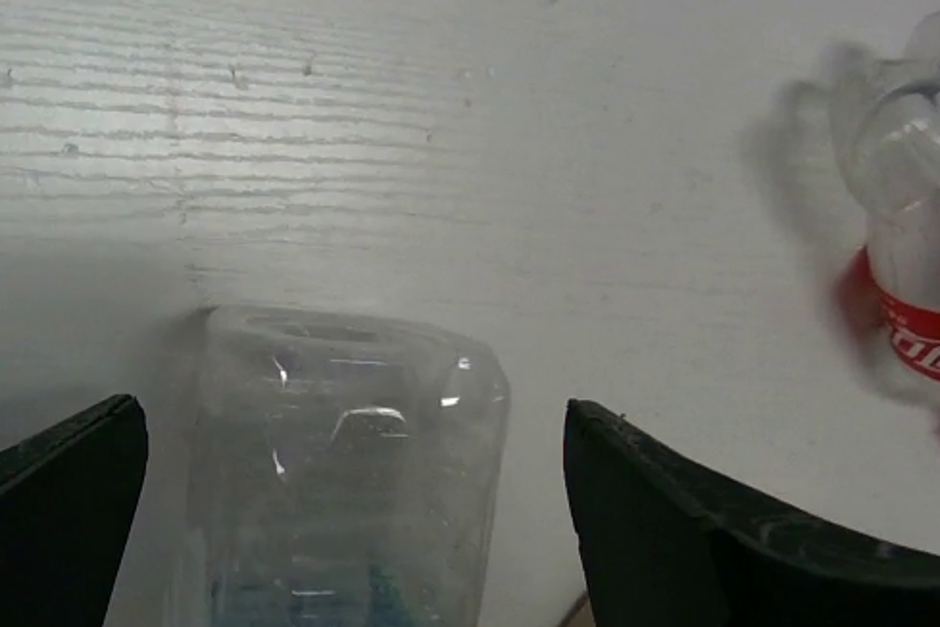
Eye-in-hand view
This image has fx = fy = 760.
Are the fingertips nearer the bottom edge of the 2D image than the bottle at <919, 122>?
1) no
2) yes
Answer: 2
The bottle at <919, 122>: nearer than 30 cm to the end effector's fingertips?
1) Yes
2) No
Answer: 1
